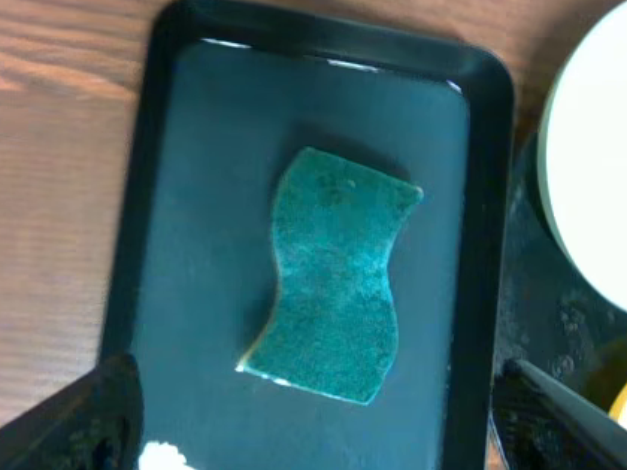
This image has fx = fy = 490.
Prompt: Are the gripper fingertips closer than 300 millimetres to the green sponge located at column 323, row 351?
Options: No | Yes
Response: Yes

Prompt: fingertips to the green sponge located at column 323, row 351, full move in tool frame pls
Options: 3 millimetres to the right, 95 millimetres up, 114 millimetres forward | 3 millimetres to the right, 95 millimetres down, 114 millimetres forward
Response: 3 millimetres to the right, 95 millimetres down, 114 millimetres forward

